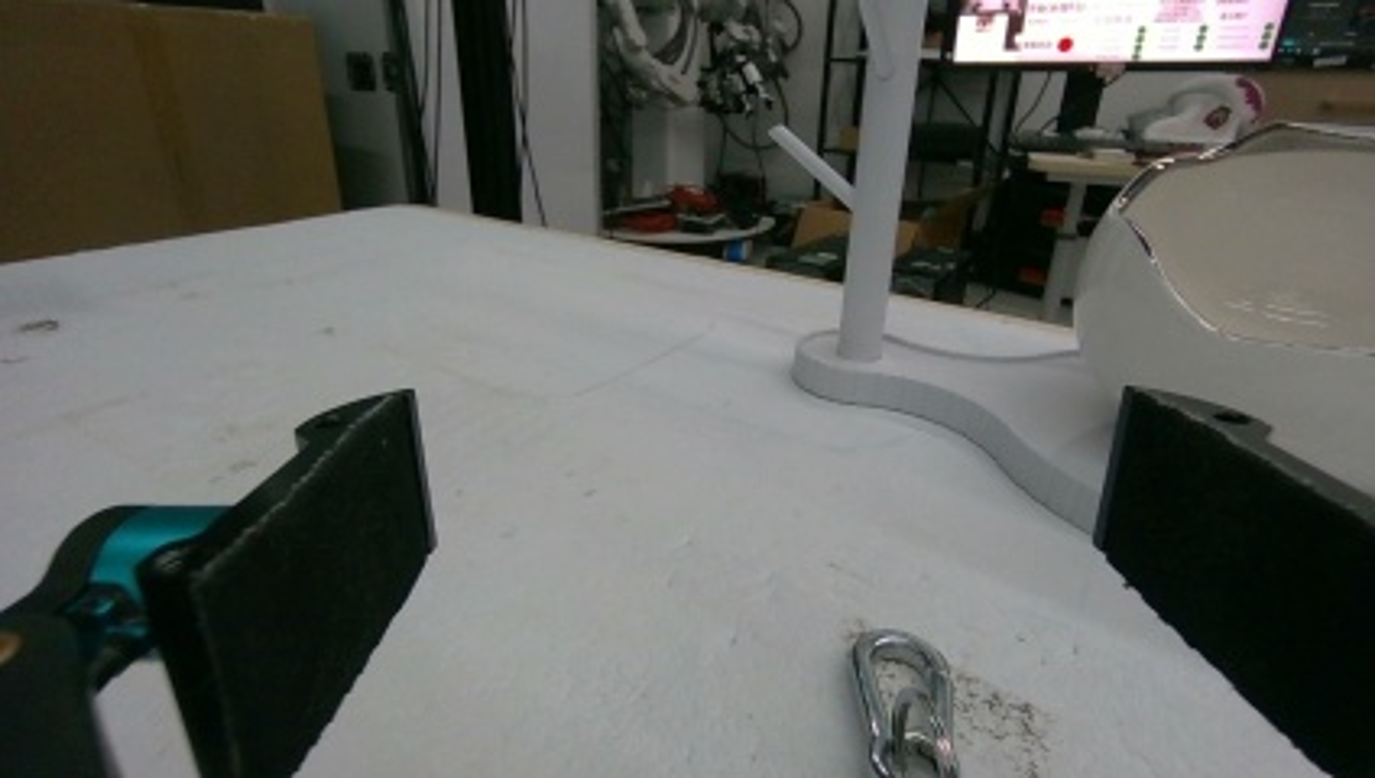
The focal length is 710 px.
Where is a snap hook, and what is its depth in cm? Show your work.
Pixel: (899, 698)
Edges: (861, 707), (952, 700)
Apparent size = √((952 - 861)² + (707 - 700)²) = 91 px
Physical size ≈ 2.1 cm
Distance = focal length × physical size / apparent size = 710 × 2.1 / 91 = 16.4 cm
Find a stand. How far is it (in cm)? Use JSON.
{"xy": [883, 212], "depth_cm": 29.7}
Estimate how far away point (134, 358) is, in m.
0.342
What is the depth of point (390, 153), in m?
2.147
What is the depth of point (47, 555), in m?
0.206
